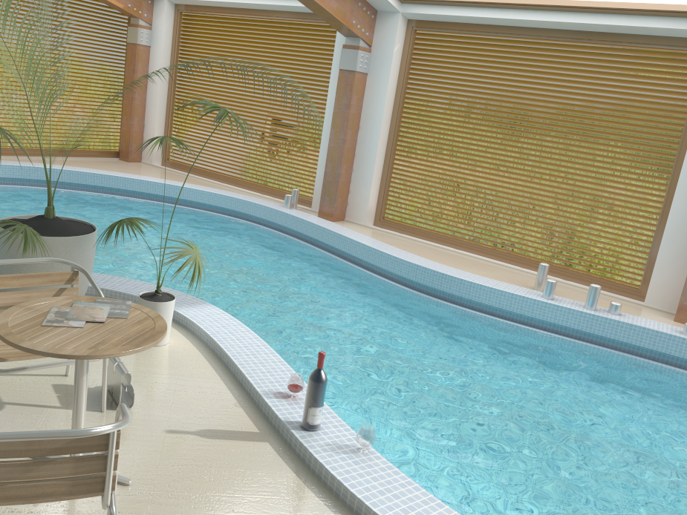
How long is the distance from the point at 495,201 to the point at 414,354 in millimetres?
3993

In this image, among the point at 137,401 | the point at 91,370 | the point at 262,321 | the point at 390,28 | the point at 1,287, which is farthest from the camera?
the point at 390,28

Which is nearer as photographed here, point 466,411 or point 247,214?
point 466,411

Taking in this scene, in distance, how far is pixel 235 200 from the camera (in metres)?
10.2

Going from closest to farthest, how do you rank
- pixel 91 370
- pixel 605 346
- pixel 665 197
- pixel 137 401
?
pixel 137 401 < pixel 91 370 < pixel 605 346 < pixel 665 197

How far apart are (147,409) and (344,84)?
681cm

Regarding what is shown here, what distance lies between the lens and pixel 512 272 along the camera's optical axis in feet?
27.5

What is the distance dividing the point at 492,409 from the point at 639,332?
2.49 metres

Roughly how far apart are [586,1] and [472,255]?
3348 millimetres

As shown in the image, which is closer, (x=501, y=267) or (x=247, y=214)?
(x=501, y=267)

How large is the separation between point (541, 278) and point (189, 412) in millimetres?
5047

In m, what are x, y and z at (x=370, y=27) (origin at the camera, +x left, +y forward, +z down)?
(-0.39, 9.35, -3.25)

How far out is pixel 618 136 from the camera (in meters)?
8.15

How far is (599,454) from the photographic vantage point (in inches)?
178

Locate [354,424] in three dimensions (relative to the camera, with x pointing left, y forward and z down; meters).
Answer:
(-0.07, 4.37, 1.11)

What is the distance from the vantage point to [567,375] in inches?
232

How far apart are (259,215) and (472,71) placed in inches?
146

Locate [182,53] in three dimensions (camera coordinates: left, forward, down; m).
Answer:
(3.06, 12.48, -3.87)

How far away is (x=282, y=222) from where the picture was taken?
9656 millimetres

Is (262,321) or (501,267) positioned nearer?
(262,321)

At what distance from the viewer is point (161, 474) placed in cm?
306

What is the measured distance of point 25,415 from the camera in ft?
11.1

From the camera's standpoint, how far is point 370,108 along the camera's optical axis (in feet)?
31.5
